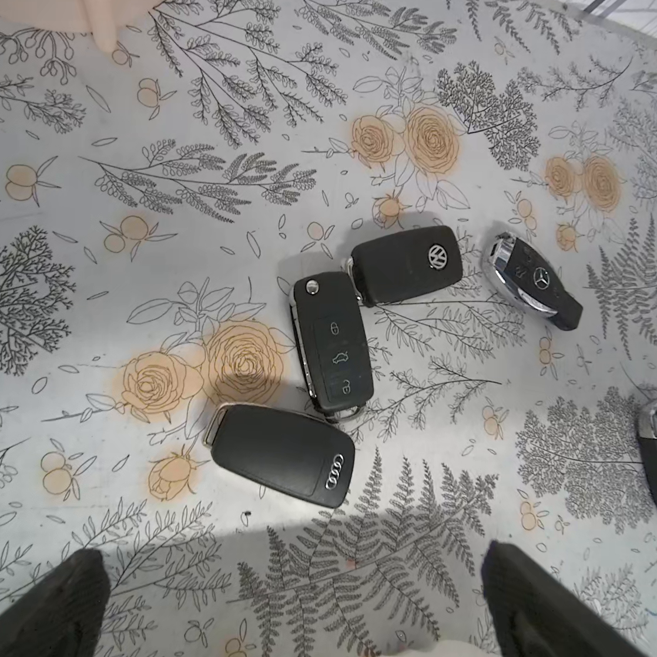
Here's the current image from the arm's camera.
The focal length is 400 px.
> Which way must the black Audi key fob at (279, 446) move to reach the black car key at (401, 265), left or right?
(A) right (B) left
(A) right
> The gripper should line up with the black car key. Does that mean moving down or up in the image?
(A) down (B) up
(B) up
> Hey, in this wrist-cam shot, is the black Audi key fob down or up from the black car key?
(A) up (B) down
(B) down
